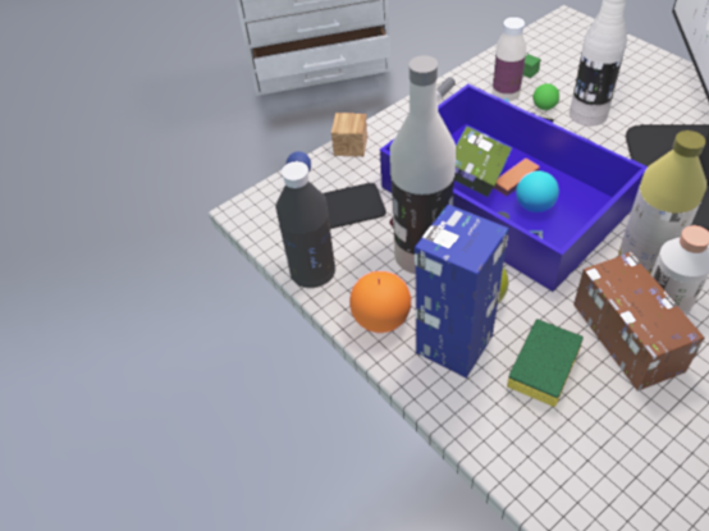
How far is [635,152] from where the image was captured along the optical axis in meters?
1.030

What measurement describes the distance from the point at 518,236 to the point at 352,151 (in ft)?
1.064

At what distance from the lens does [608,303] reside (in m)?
0.790

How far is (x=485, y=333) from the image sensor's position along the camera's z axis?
31.77 inches

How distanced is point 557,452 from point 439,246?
265 millimetres

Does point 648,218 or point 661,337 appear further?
point 648,218

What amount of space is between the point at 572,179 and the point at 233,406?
111.1cm

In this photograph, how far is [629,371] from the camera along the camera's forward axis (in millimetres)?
795

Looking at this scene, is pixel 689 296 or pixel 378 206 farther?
pixel 378 206

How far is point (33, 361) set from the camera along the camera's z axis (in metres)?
1.920

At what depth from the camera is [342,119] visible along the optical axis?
42.05 inches

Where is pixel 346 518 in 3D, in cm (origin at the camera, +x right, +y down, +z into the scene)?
(-1.9, 57.5, 158.2)

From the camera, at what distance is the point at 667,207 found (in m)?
0.799

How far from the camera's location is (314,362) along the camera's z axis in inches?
73.01

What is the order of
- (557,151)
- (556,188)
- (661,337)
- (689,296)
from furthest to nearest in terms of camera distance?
(557,151)
(556,188)
(689,296)
(661,337)

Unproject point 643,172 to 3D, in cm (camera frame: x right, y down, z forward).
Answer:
(37.9, -12.3, 91.1)

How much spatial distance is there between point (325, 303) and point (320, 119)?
172.1 cm
